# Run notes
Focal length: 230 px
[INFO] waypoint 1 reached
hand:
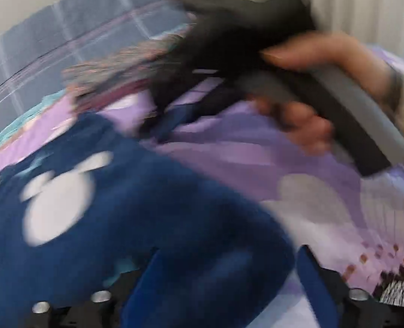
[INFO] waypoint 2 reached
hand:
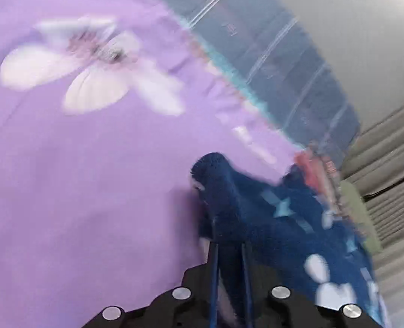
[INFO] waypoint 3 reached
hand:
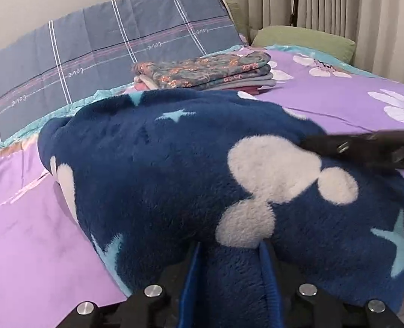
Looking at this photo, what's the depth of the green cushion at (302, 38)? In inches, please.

36.4 in

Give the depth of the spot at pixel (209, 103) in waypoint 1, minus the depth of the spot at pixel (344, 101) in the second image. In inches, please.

-37.0 in

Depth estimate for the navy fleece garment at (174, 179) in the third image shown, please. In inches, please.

4.8 in

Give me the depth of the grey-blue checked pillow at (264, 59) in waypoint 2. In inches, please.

33.9 in

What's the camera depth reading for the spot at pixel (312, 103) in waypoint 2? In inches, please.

42.3 in

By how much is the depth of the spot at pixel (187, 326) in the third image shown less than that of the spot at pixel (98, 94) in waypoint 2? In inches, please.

4.5 in

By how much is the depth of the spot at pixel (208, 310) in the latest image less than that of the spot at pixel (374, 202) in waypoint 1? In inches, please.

2.8 in

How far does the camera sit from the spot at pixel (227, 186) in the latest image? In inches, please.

4.7 in

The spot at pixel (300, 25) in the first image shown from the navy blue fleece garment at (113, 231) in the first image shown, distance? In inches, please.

6.6 in

